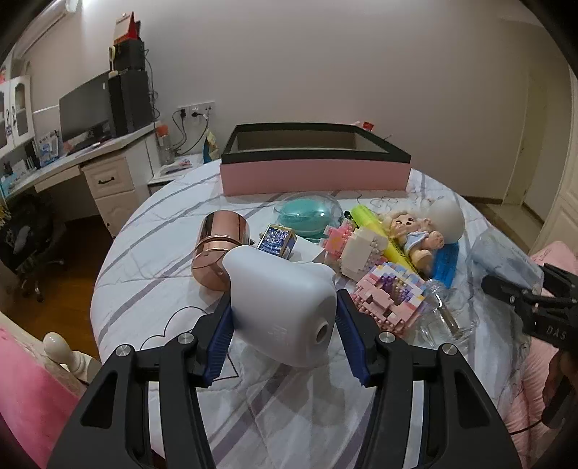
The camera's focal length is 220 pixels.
**Question:** Which is nearer in depth, pixel (156, 203) or the striped bedspread located at (151, 274)?
**Answer:** striped bedspread located at (151, 274)

**Question:** Between pixel (296, 68) and the striped bedspread located at (151, 274), how far is it in centimetres? Just the number.
**Answer:** 141.1

**Question:** Depth reading at pixel (121, 280) in centimetres? Just the number.
**Answer:** 16.3

